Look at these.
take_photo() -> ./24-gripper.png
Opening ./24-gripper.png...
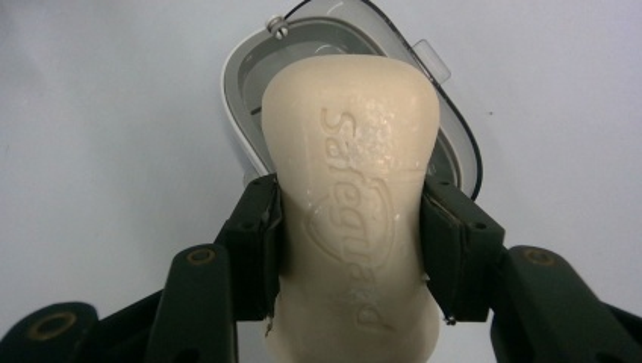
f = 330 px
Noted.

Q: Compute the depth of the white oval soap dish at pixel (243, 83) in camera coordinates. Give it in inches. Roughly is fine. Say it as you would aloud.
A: six inches
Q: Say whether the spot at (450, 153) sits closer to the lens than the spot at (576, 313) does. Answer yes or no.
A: no
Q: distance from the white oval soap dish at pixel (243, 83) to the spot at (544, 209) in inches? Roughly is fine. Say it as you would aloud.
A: seven inches
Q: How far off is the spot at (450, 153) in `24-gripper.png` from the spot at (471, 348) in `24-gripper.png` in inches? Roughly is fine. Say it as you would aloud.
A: four inches
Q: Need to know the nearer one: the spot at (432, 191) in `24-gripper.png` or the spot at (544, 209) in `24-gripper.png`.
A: the spot at (432, 191) in `24-gripper.png`
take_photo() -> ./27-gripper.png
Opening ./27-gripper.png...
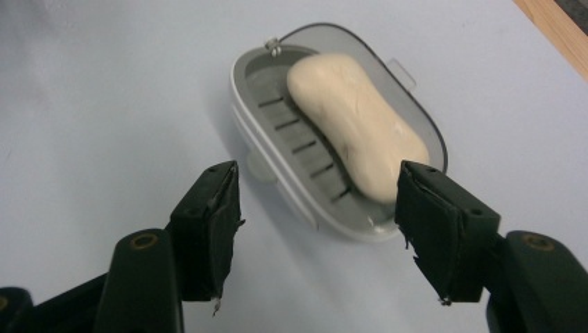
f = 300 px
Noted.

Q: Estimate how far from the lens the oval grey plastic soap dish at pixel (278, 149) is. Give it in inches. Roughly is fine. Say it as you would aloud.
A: six inches
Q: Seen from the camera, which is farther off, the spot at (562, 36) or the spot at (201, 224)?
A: the spot at (562, 36)
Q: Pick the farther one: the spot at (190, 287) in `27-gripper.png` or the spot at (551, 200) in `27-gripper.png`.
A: the spot at (551, 200) in `27-gripper.png`
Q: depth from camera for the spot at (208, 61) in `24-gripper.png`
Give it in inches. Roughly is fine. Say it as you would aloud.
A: eight inches
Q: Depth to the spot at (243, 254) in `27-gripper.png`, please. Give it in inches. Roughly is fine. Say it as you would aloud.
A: seven inches
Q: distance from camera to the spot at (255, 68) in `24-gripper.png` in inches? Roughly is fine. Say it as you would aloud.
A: six inches
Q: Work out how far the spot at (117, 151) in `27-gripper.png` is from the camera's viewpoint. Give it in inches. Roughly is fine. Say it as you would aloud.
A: eight inches
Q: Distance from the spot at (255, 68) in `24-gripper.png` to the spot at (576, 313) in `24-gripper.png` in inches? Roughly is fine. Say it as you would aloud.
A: six inches
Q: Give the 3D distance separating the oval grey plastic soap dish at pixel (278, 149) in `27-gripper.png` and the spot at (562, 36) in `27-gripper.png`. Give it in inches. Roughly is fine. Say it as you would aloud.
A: ten inches
